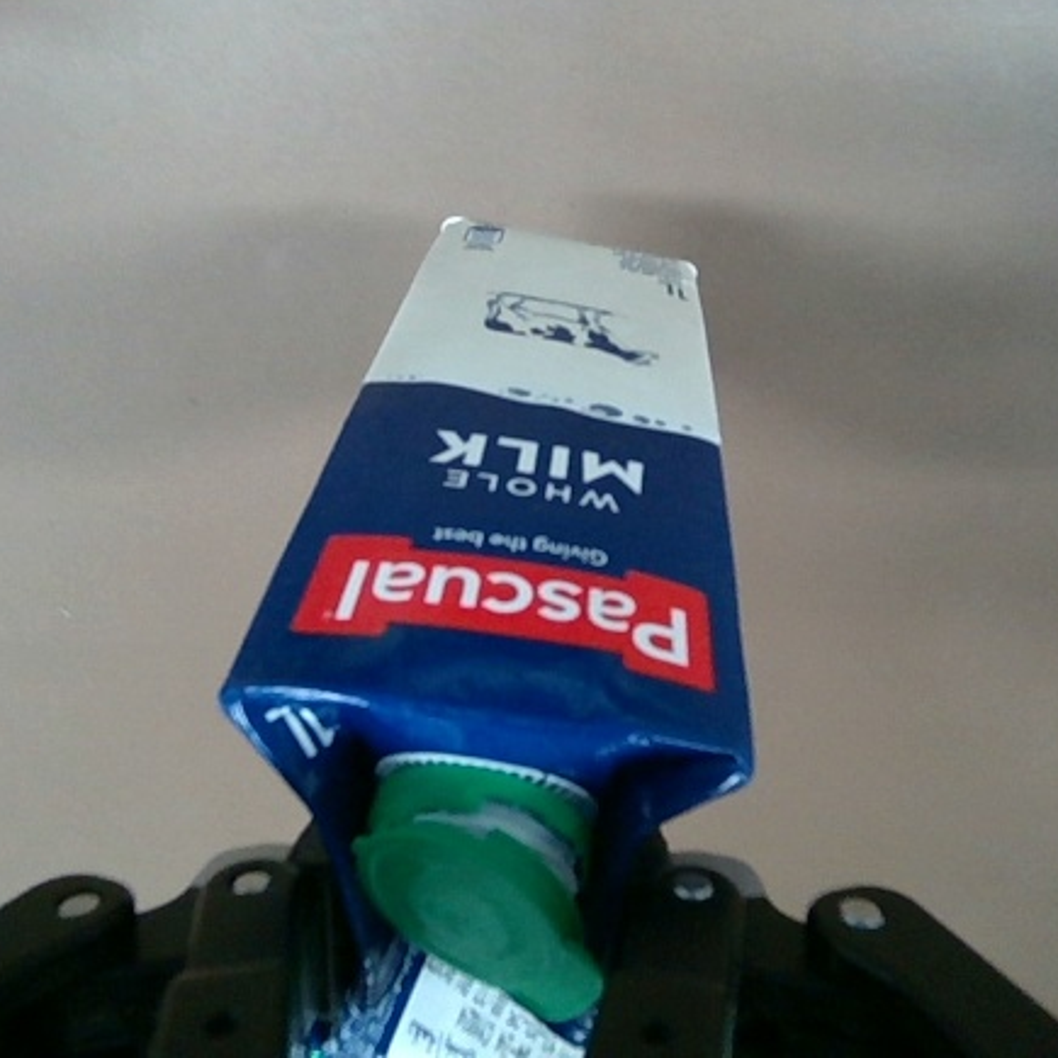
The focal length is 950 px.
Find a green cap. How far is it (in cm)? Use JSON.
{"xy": [477, 879], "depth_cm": 10.5}
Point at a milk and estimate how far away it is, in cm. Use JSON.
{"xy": [509, 548], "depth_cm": 12.4}
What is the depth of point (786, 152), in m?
0.401
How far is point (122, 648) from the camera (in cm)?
52.5
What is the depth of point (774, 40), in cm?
38.3
